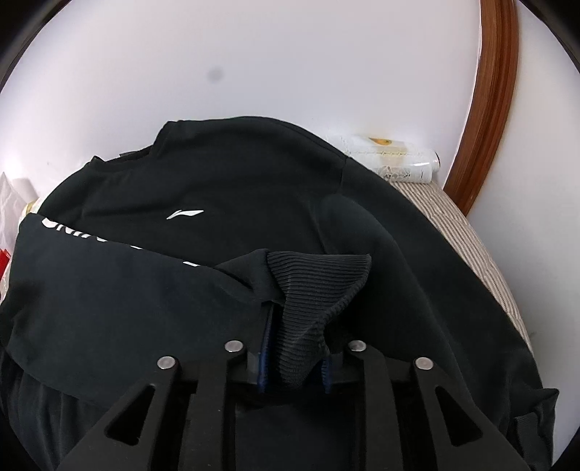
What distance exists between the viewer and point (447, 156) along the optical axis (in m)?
0.34

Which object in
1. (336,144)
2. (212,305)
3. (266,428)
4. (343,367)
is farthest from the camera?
(336,144)

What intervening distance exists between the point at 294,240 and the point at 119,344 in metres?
0.18

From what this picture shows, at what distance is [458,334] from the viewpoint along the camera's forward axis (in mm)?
141

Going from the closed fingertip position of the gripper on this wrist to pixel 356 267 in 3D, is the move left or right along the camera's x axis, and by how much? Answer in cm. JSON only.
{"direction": "right", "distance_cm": 2.9}

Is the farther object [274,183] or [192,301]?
[274,183]

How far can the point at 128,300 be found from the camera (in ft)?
0.48

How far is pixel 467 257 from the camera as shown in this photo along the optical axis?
21.1 cm

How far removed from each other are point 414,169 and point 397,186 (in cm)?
4.3

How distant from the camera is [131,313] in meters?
0.14

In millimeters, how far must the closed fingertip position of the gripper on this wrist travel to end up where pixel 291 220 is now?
104

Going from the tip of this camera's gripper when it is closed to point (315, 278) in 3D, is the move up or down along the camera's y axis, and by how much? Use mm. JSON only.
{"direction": "up", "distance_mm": 20}

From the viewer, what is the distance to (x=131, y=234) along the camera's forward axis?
204mm

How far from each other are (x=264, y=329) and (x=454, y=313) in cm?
16.9

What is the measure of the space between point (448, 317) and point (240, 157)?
27.3 centimetres

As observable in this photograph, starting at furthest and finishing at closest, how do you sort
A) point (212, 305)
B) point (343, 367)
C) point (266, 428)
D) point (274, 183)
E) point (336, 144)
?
point (336, 144) > point (274, 183) > point (212, 305) > point (266, 428) > point (343, 367)

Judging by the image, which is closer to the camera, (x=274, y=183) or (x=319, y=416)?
(x=319, y=416)

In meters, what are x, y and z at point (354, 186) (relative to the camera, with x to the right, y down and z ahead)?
(0.061, -0.062, 0.222)

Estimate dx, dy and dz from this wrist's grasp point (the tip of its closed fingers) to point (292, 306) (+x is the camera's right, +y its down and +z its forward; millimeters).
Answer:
(-3, -7, -26)

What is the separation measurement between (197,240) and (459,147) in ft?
1.55

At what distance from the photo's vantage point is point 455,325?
14.7cm

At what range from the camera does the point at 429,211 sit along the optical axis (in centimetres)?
25.9

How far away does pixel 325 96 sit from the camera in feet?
0.86

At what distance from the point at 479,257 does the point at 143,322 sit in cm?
36.7

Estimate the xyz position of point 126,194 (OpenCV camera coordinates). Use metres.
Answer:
(-0.218, -0.064, 0.218)

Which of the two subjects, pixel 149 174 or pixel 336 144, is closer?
pixel 149 174

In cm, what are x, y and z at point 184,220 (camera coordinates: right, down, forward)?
(-12.2, -2.7, 21.8)
